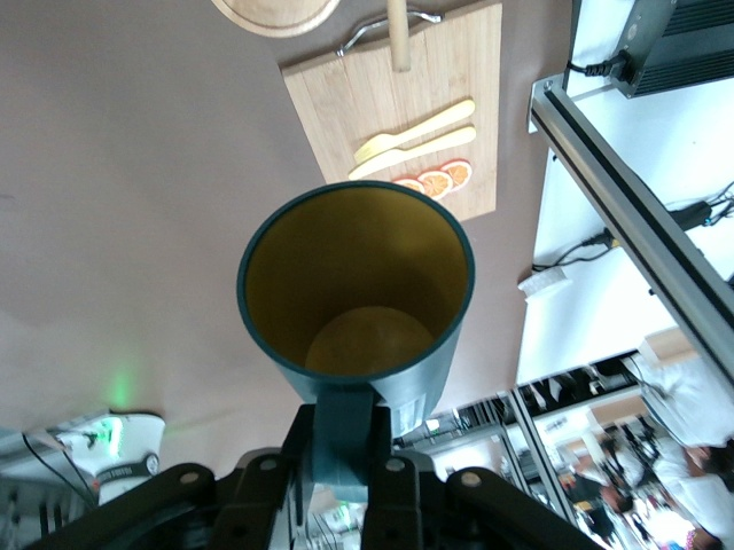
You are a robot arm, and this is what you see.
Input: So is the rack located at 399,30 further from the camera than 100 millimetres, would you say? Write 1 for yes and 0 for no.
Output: 1
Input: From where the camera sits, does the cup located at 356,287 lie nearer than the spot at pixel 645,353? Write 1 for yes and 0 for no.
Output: 1
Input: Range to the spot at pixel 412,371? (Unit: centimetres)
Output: Around 14.4 centimetres.
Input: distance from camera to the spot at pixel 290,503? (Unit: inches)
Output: The depth is 4.4 inches.
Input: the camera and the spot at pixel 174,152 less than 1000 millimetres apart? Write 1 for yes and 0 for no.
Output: 1
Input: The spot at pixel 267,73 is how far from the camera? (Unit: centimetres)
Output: About 47.1 centimetres from the camera.
